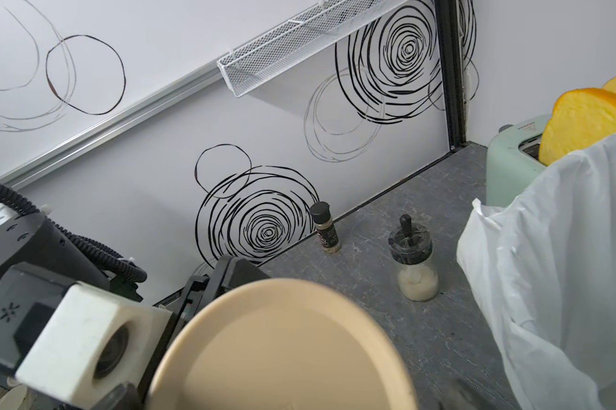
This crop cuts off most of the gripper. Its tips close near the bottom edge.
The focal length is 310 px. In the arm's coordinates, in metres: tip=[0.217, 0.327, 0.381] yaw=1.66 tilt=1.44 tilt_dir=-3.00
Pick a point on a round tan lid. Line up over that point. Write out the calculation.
Round tan lid: at (280, 405)
Spot straight below the gripper: (294, 397)
Gap right in the picture ≈ -0.002 m
Gap up in the picture ≈ -0.004 m
Picture right, in the arm's axes = (cos(yaw), sin(yaw)) = (cos(1.66), sin(1.66)) = (-0.089, 0.996)
Picture up, in the arm's axes = (-sin(yaw), cos(yaw)) = (-0.996, -0.089)
Move = gap right * picture right + gap up * picture up = -0.002 * (-0.089, 0.996) + (-0.004) * (-0.996, -0.089) = (0.004, -0.002) m
New position = tip + move = (0.217, 0.327) + (0.004, -0.002) = (0.221, 0.325) m
Length of the move = sqrt(0.004^2 + (-0.002)^2) = 0.004 m
Lined up before moving (within 0.02 m)? 0.004 < 0.02, so yes
